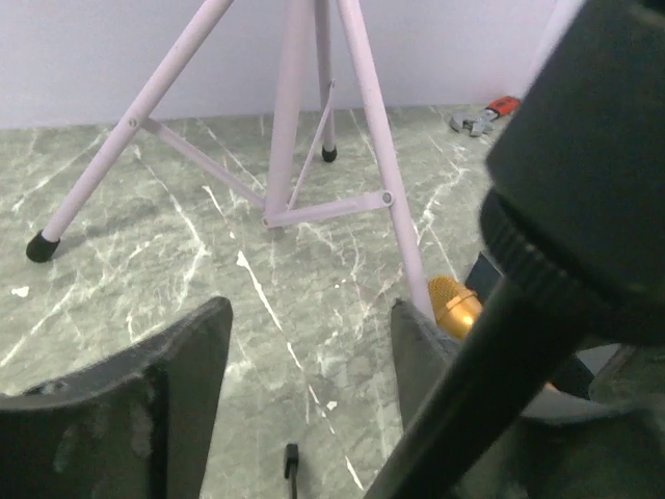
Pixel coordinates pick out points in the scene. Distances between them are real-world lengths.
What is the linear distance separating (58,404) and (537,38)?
3.145ft

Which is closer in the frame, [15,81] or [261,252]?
[261,252]

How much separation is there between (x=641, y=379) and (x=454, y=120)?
1.940 ft

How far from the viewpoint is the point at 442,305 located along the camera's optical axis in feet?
1.206

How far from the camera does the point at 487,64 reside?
81.2 centimetres

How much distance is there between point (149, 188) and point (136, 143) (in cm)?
9.5

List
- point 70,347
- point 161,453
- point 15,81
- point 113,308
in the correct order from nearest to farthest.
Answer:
point 161,453, point 70,347, point 113,308, point 15,81

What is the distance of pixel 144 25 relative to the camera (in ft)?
1.716

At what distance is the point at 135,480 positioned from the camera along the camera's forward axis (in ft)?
0.245

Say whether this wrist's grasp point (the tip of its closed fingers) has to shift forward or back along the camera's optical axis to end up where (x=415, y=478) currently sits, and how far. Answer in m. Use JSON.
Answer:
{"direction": "back", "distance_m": 0.082}

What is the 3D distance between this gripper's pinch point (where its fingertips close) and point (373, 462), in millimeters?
198

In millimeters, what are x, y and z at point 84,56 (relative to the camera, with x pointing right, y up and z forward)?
(-287, 223, 513)

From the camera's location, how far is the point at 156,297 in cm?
37.1

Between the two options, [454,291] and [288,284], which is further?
[288,284]

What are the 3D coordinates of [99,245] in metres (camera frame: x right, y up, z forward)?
(-0.212, 0.003, 0.403)

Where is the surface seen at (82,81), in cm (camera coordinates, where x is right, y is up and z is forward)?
(-29.6, 19.9, 52.6)

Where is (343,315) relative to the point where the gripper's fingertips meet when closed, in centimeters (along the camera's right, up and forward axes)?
(1.7, -3.9, 24.4)

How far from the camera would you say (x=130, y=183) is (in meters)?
0.479

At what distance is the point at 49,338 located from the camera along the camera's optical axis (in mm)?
325

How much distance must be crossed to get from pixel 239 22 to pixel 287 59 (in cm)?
31.5

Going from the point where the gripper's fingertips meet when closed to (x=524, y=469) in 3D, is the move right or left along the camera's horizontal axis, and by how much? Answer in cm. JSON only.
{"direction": "right", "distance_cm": 3.0}

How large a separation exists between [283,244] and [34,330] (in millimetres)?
220

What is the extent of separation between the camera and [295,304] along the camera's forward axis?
0.393 m

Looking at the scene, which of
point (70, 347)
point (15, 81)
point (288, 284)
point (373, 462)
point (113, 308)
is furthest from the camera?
point (15, 81)

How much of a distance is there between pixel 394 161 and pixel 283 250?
0.182 meters

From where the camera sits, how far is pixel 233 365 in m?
0.337

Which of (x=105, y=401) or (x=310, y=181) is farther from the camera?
(x=310, y=181)
